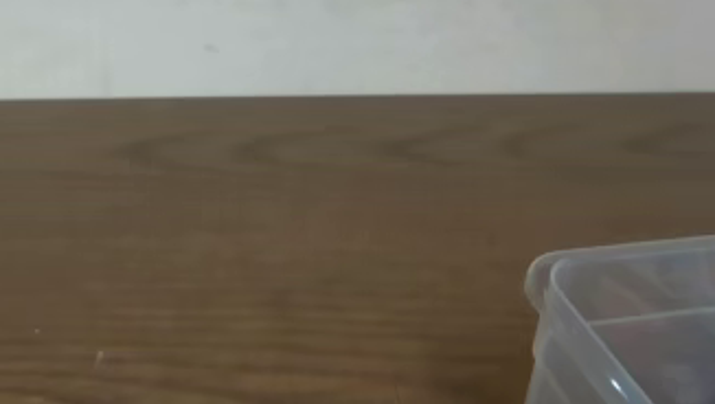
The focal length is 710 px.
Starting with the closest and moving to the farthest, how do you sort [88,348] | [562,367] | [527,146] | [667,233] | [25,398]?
1. [562,367]
2. [25,398]
3. [88,348]
4. [667,233]
5. [527,146]

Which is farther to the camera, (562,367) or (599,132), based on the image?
(599,132)

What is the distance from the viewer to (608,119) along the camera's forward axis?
2.092 feet

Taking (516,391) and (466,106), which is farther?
(466,106)

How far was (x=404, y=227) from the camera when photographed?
0.458m

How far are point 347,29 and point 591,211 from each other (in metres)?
0.242

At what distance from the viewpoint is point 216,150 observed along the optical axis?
520mm

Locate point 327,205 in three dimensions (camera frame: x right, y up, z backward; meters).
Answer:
(-0.021, -0.002, -0.472)

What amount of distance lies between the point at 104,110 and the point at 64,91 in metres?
0.042

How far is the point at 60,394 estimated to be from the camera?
0.308m

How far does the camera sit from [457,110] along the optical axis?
62.3 cm

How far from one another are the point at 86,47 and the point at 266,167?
0.626 feet

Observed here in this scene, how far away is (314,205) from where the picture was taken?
1.543 feet

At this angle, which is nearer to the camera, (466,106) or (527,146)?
(527,146)

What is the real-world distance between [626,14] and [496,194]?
250 millimetres

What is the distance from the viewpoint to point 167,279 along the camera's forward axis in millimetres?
387

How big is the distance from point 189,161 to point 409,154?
164 mm

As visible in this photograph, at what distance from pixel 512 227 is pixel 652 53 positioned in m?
0.298

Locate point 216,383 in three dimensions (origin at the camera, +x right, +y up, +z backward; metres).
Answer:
(-0.066, -0.084, -0.326)

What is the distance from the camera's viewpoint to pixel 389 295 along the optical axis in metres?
0.398

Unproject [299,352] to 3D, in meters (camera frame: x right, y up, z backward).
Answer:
(-0.030, -0.074, -0.350)

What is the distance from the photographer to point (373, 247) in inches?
17.21

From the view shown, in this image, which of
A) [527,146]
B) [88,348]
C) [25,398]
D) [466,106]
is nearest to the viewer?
[25,398]
